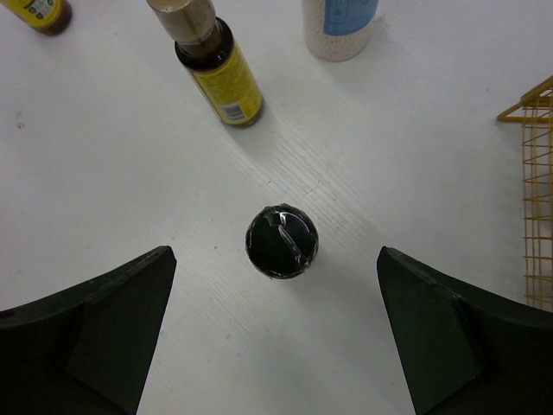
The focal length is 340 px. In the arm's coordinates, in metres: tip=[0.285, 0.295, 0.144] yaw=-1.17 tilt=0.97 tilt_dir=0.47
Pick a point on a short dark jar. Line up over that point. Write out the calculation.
Short dark jar: at (282, 241)
Going straight down, the gripper lands at: (281, 252)
Error right in the picture ≈ 0.000 m
Error up in the picture ≈ 0.005 m
Picture right, in the arm's axes = (cos(yaw), sin(yaw)) = (cos(-1.17), sin(-1.17)) = (0.390, -0.921)
Picture up, in the arm's axes = (-sin(yaw), cos(yaw)) = (0.921, 0.390)
Move = error right × picture right + error up × picture up = 0.000 × (0.390, -0.921) + 0.005 × (0.921, 0.390) = (0.005, 0.002) m
Target = tip + move = (0.285, 0.295) + (0.005, 0.002) = (0.290, 0.297) m
Length of the move = √(0.005² + 0.002²) = 0.005 m
Lined up to begin with (within 0.02 m)? 0.005 < 0.02, so yes
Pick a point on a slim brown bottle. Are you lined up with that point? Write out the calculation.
Slim brown bottle: at (216, 69)
Going straight down, the gripper lands at: (281, 252)
Error right in the picture ≈ -0.040 m
Error up in the picture ≈ 0.110 m
Picture right, in the arm's axes = (cos(yaw), sin(yaw)) = (cos(-1.17), sin(-1.17)) = (0.390, -0.921)
Picture up, in the arm's axes = (-sin(yaw), cos(yaw)) = (0.921, 0.390)
Move = error right × picture right + error up × picture up = -0.040 × (0.390, -0.921) + 0.110 × (0.921, 0.390) = (0.086, 0.080) m
Target = tip + move = (0.285, 0.295) + (0.086, 0.080) = (0.371, 0.375) m
Length of the move = √(0.086² + 0.080²) = 0.117 m
Lined up (within 0.02 m)? 0.117 ≥ 0.02, so no
